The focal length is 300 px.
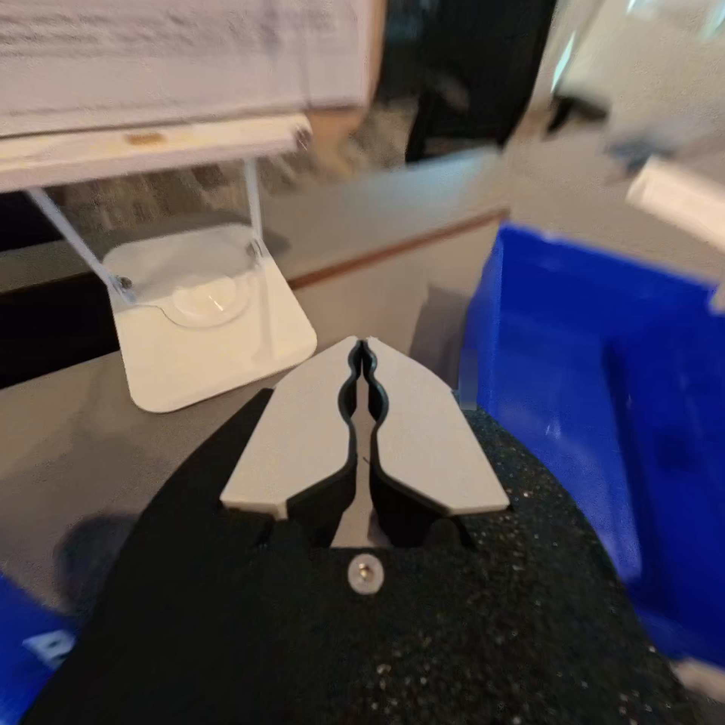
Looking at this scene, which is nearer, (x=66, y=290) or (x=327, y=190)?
(x=66, y=290)

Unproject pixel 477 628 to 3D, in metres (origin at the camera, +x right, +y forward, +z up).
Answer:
(0.017, 0.044, -0.038)

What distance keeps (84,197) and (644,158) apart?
213.1cm

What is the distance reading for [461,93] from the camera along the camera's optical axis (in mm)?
925

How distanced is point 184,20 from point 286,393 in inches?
8.37

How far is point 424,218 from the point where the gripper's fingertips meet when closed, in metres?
0.387

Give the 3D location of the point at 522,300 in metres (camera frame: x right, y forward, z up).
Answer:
(0.189, 0.359, 0.073)

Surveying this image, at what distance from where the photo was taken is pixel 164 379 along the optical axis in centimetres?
26.8

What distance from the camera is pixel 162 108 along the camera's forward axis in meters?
0.178

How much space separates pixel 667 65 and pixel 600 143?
3.307 metres

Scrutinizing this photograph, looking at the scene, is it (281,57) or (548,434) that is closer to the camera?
(281,57)

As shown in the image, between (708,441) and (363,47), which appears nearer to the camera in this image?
(363,47)

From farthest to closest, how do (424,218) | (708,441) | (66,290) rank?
(424,218) → (66,290) → (708,441)

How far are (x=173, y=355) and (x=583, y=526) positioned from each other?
1.027 ft

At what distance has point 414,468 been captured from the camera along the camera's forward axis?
7.1 cm

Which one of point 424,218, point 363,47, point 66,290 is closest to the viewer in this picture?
point 363,47

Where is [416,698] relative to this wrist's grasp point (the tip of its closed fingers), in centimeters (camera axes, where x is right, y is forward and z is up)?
(0.7, -10.6, -5.1)

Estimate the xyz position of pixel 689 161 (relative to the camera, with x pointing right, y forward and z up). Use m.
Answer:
(0.795, 0.739, 0.489)

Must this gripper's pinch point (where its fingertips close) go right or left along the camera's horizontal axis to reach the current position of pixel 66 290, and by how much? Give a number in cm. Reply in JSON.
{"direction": "left", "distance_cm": 29.6}

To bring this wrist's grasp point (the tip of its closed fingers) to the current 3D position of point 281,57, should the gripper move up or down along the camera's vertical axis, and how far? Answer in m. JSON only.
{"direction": "up", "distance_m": 0.183}

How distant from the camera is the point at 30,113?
153 millimetres

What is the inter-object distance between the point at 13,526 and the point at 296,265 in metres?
0.321

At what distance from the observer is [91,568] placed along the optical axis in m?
0.196

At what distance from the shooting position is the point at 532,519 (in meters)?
0.061

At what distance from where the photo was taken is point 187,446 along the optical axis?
24.5 centimetres

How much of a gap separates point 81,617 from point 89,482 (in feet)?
0.270

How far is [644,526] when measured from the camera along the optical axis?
26.3cm
